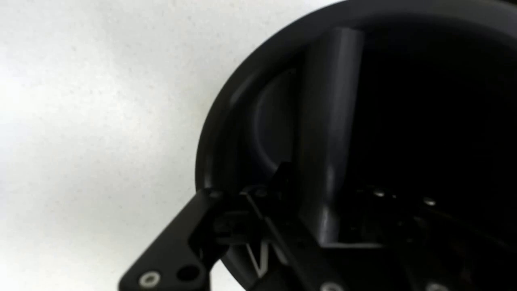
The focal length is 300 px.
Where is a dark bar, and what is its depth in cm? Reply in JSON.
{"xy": [333, 59], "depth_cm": 12.1}
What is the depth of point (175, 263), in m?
0.084
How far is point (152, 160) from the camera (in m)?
0.309
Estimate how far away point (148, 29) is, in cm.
26.5
